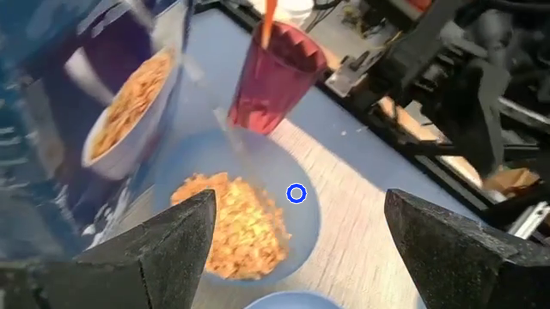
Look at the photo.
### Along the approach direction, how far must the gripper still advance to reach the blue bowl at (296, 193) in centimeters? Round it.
~20 centimeters.

